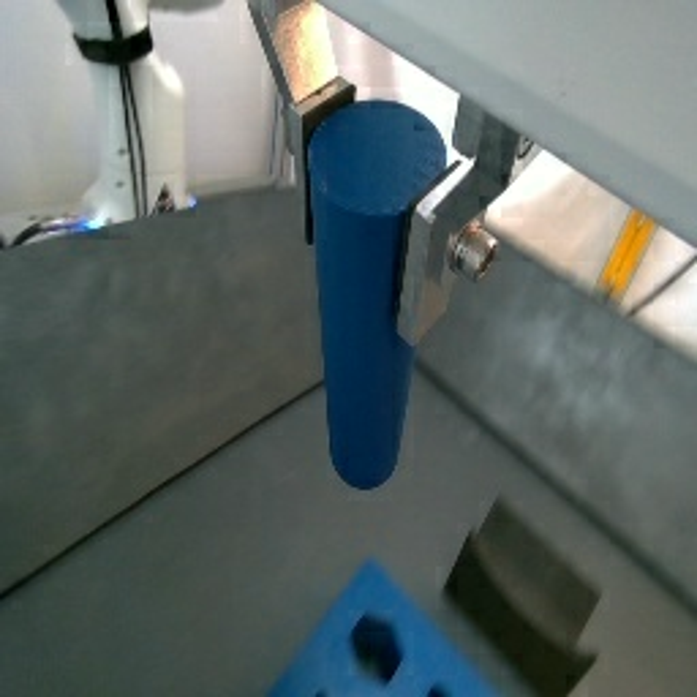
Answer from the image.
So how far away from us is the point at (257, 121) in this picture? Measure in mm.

1012mm

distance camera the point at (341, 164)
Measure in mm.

120mm

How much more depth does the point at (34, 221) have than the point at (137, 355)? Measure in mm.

256mm

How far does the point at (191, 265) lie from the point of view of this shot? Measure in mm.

485mm

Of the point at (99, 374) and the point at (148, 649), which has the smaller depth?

The point at (148, 649)

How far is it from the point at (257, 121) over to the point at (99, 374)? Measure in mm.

741mm

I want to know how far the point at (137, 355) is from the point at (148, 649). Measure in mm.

207mm

